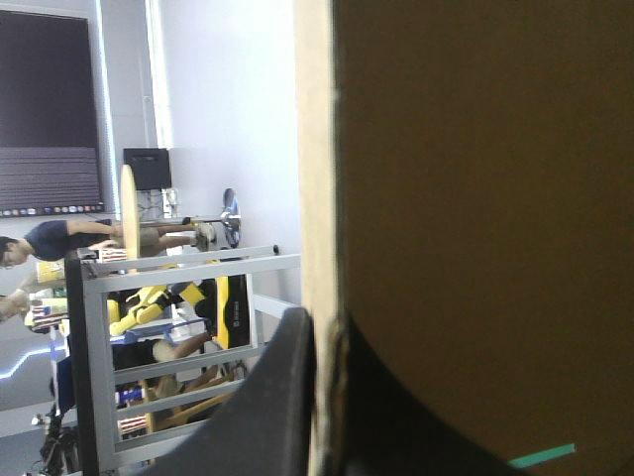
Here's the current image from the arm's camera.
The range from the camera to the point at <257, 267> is 128 centimeters.
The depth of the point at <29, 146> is 372 centimeters.
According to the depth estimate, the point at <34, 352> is 380 centimeters from the camera.
